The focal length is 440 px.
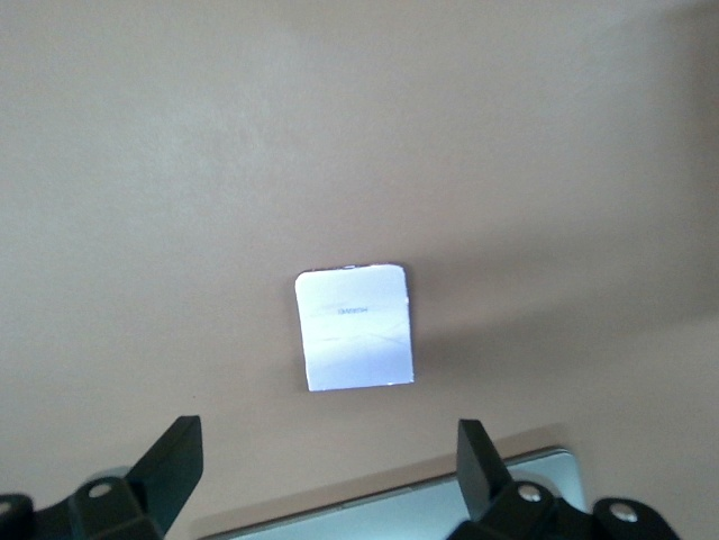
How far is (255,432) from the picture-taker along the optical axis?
32.4cm

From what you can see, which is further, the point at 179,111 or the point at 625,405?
the point at 625,405

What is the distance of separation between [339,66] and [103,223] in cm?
19.4

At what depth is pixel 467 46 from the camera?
0.950ft

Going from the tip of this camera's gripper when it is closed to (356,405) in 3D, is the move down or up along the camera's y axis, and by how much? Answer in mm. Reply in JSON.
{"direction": "down", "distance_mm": 40}

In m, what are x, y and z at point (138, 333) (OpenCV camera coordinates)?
(-0.161, 0.044, 0.311)

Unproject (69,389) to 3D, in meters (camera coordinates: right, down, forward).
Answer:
(-0.215, 0.087, 0.316)

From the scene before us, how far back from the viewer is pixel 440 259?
31.0 centimetres

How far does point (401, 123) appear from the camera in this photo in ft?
0.97

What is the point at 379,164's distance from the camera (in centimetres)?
29.9

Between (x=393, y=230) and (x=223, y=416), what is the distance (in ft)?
0.61

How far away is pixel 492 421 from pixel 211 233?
24.8 cm

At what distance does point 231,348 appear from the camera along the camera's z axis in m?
0.32

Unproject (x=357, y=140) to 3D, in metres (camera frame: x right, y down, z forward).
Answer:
(-0.003, -0.090, 0.296)

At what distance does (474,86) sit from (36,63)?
0.29 m

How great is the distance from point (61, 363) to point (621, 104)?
0.44 m

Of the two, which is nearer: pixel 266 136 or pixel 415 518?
pixel 266 136

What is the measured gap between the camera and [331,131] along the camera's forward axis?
0.29m

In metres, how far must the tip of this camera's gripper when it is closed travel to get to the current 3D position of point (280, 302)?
0.16

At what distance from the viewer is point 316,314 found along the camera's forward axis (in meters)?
0.30

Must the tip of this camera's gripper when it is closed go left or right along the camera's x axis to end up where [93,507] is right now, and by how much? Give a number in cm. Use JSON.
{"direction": "left", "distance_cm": 5.1}

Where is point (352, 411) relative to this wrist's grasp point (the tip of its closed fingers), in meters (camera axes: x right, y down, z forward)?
(0.003, 0.044, 0.160)

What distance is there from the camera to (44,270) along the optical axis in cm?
30.3

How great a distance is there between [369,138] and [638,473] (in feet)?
1.08
